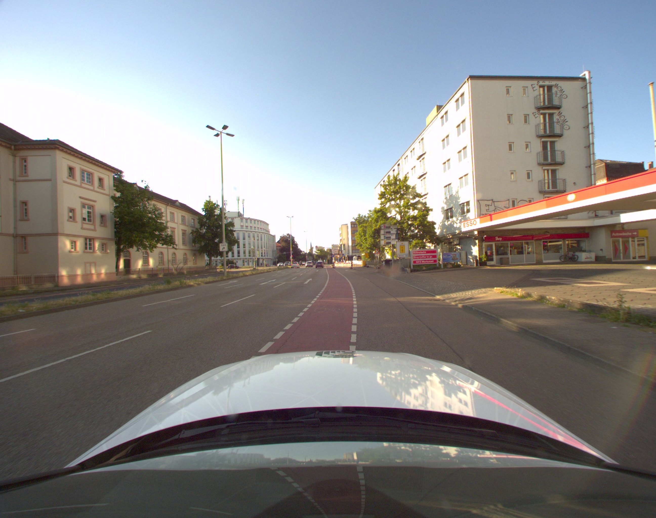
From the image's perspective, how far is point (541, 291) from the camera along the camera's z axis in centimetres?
900

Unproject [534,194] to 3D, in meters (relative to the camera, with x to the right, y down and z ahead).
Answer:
(19.88, -6.16, 24.18)

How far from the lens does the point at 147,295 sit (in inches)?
479

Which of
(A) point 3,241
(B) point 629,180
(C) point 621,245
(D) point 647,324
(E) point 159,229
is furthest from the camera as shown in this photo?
(E) point 159,229

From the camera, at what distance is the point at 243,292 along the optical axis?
12.8 m

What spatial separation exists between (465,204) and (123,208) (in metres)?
37.0

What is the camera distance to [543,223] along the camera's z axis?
23.1 metres

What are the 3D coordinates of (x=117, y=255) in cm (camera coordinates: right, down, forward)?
(-2615, -31, 2980)

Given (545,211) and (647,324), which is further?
(545,211)

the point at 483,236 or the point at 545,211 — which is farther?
the point at 483,236

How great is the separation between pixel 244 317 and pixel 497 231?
25.4 meters

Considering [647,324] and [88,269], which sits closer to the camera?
[647,324]

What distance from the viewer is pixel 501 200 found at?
78.3ft

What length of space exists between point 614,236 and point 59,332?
3791 cm

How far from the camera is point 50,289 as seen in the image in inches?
808

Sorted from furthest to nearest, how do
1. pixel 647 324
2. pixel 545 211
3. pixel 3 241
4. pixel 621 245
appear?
pixel 621 245 → pixel 3 241 → pixel 545 211 → pixel 647 324

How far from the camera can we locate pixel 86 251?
25.1 metres

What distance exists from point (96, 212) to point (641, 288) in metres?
40.4

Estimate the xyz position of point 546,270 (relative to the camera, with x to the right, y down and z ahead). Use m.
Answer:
(15.22, 0.88, 17.45)

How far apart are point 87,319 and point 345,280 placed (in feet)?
44.7

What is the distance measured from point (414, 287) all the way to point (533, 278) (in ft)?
20.3

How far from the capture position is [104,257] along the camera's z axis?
26.9 meters

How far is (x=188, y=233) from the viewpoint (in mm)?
50939
